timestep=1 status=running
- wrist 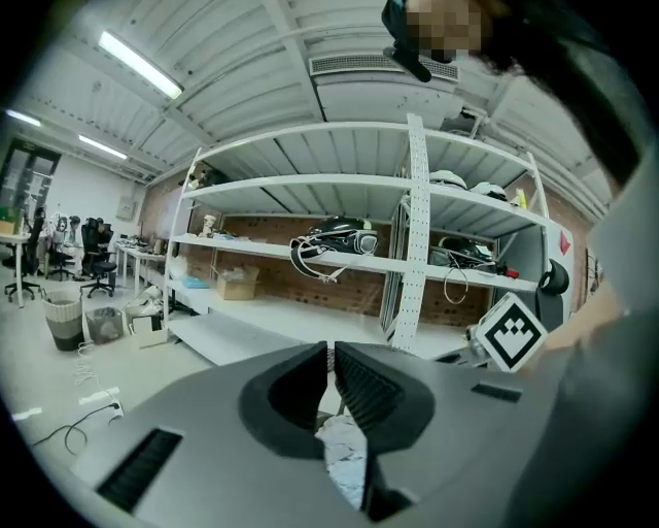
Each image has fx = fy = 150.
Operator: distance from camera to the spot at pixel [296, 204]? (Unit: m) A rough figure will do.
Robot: Approx. 1.26 m.
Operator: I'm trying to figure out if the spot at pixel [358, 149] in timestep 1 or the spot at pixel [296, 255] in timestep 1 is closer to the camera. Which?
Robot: The spot at pixel [296, 255] in timestep 1.
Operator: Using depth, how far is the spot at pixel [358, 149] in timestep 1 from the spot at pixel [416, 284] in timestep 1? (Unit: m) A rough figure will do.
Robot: Approx. 1.04 m.
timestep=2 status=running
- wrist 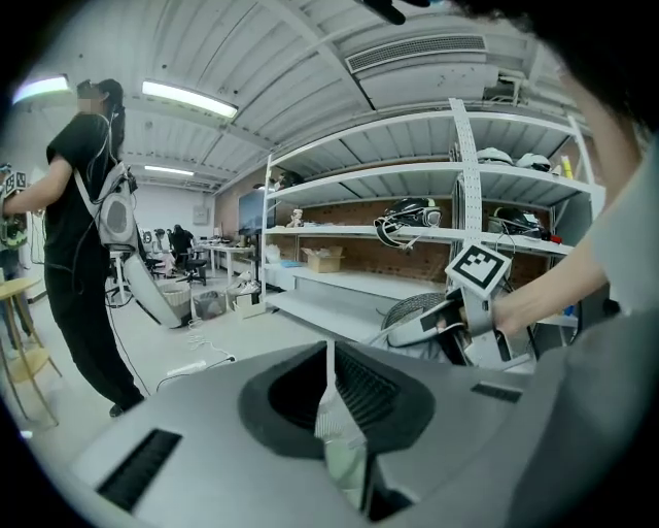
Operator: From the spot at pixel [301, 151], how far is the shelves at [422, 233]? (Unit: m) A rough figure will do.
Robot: Approx. 1.42 m.
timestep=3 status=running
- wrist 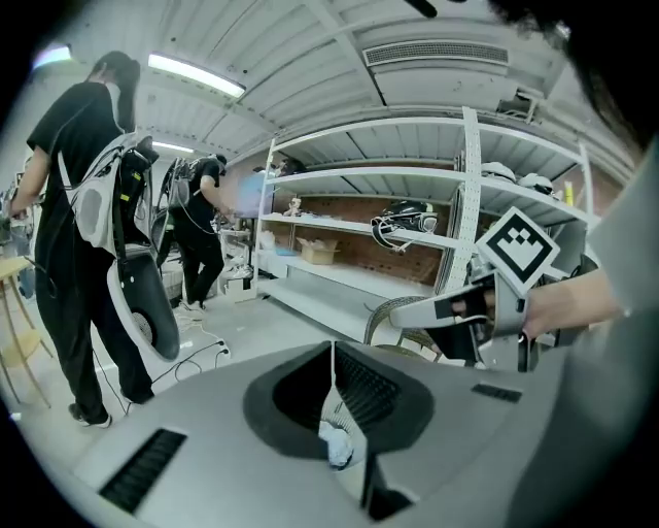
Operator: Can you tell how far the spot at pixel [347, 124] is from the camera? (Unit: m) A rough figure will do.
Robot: Approx. 1.76 m.
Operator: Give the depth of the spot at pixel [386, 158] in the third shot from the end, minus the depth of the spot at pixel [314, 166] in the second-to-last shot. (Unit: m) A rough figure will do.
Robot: -0.70 m.
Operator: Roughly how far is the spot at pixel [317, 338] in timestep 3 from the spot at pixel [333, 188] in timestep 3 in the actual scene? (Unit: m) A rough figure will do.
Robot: Approx. 1.58 m.
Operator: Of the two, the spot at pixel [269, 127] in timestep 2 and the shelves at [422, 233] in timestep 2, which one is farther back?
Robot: The spot at pixel [269, 127] in timestep 2.
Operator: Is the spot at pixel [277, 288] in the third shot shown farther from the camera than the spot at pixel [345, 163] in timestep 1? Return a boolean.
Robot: True
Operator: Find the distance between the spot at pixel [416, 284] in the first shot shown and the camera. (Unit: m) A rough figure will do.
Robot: Approx. 0.66 m.
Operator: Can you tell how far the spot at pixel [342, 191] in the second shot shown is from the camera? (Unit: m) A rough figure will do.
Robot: Approx. 1.49 m.
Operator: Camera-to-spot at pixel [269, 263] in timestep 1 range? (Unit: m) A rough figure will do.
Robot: Approx. 1.56 m.
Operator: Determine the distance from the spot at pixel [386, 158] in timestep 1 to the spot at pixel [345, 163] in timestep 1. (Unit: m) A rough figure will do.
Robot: Approx. 0.36 m.
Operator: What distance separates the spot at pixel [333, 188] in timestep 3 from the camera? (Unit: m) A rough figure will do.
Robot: Approx. 1.65 m.
